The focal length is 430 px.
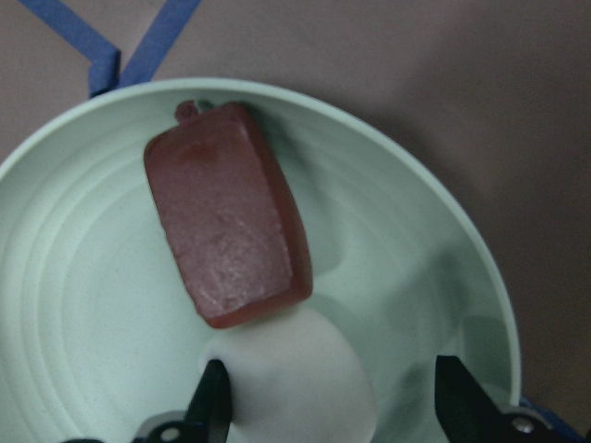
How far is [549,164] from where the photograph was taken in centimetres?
14.2

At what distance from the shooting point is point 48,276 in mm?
168

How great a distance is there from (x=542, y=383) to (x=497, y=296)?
0.06 meters

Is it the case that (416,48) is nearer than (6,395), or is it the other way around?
(416,48)

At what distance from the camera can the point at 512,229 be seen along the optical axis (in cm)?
14.8

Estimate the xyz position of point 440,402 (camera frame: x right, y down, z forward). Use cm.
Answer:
(5.0, 6.3, 14.8)

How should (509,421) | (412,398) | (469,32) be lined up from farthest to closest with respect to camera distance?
(412,398) → (469,32) → (509,421)

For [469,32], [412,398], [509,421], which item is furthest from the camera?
[412,398]

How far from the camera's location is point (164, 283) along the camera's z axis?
16.6cm

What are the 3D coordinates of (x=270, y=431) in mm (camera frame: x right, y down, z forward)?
(-8, 68, 139)

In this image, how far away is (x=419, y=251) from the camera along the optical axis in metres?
0.14

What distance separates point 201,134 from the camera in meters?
0.12

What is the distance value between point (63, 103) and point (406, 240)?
133 millimetres

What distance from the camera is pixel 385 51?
0.463 ft

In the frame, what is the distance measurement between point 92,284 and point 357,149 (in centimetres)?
11.5

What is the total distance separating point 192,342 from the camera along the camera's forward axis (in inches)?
6.70

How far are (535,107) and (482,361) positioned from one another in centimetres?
8.5

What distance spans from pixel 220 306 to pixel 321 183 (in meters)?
0.05

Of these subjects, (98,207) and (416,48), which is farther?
(98,207)

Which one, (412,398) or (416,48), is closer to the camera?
(416,48)

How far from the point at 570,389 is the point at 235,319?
0.423ft

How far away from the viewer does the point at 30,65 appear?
0.518 feet

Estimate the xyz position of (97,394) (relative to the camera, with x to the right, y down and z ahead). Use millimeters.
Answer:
(-82, 72, 179)
